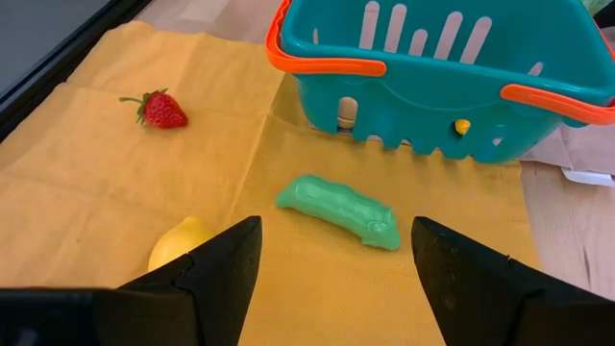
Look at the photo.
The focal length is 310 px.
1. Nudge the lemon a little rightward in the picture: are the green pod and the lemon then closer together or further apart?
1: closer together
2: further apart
1: closer together
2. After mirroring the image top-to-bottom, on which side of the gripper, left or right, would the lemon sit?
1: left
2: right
1: left
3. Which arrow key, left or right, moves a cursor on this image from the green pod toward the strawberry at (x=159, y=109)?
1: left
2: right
1: left
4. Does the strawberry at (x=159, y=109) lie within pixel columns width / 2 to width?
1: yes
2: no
2: no
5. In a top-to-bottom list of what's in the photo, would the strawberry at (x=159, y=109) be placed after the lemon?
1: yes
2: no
2: no
